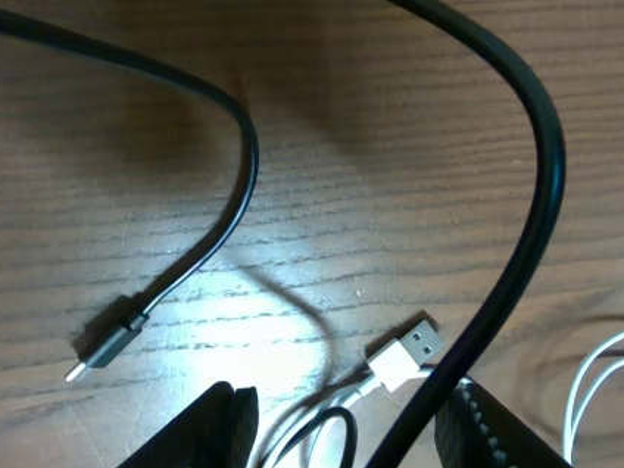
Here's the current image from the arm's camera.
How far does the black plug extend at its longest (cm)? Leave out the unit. 3.4
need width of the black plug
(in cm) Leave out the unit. 1.3
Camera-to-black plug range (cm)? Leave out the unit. 14.4
